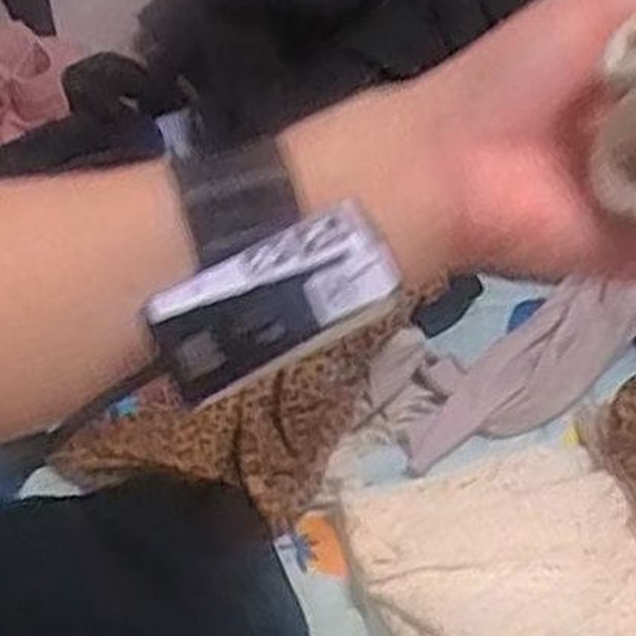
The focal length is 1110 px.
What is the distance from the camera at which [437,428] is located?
1064 mm

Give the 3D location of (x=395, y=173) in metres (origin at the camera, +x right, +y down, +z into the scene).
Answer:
(0.023, -0.042, 0.332)

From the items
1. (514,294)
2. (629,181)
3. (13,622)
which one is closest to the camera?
(629,181)

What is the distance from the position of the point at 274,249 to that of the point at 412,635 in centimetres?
66.1

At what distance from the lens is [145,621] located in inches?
34.69

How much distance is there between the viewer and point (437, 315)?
1.150m

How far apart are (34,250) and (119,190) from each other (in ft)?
0.104

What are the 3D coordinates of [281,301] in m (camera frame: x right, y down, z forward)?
(-0.010, -0.004, 0.292)

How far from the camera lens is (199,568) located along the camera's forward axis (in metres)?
0.911

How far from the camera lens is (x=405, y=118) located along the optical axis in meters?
0.333

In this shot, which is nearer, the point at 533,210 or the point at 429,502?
the point at 533,210

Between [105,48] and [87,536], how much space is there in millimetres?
482

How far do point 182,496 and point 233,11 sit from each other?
49.9cm

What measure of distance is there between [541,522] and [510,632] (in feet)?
0.402

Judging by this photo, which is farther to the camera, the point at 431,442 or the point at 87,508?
the point at 431,442

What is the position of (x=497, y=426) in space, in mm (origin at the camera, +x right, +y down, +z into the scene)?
(170, 104, 1077)

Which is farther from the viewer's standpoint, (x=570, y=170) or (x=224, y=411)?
(x=224, y=411)

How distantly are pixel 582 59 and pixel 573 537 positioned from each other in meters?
0.717

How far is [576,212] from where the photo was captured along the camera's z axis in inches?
13.08

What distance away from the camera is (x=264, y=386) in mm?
946

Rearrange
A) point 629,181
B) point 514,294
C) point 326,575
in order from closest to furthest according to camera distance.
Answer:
point 629,181
point 326,575
point 514,294

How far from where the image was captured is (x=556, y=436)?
3.530 feet

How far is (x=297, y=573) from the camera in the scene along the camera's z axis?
0.959 meters
